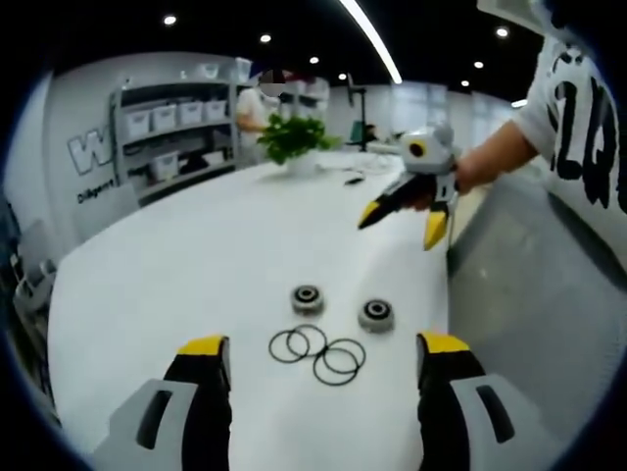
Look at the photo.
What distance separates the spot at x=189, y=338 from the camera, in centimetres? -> 20.4 centimetres
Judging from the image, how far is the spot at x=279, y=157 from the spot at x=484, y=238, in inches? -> 33.0 inches
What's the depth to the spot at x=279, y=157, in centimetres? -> 87.0 centimetres
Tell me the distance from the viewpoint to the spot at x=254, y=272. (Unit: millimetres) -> 323 millimetres
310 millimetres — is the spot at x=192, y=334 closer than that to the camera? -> yes
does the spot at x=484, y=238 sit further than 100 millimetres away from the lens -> yes
